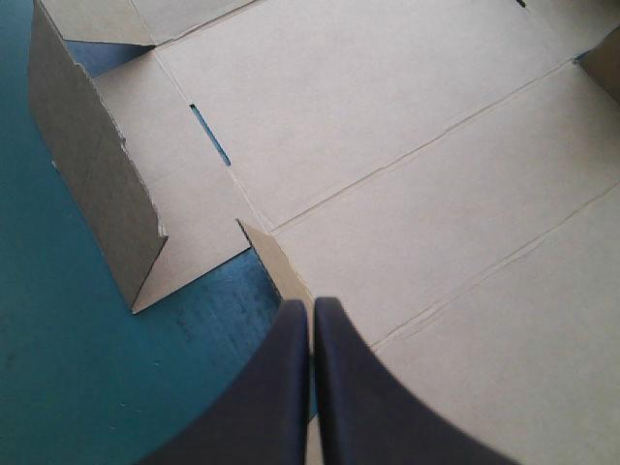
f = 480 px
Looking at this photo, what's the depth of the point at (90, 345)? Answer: roughly 30.2 centimeters
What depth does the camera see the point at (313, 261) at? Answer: roughly 32.2 centimeters
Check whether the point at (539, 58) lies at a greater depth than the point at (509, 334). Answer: yes
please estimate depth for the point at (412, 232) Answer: roughly 33.0 centimeters
